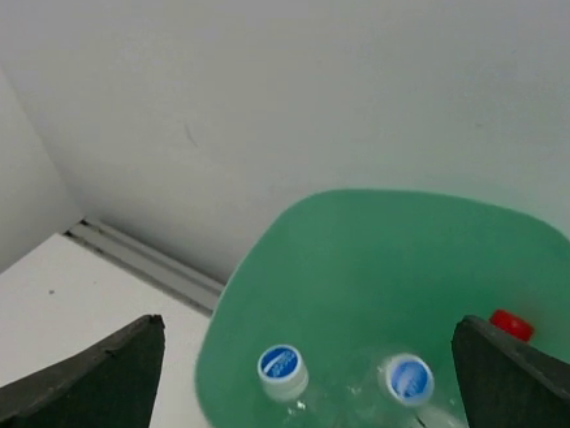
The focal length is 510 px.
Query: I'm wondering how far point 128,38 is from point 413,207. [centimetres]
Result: around 34.9 cm
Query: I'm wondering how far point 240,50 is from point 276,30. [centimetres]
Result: around 4.9 cm
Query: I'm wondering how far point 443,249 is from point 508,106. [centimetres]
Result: around 11.4 cm
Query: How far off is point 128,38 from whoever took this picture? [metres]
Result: around 0.542 m
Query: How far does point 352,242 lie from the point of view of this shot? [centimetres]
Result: around 39.9 cm
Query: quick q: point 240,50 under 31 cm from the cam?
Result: nope
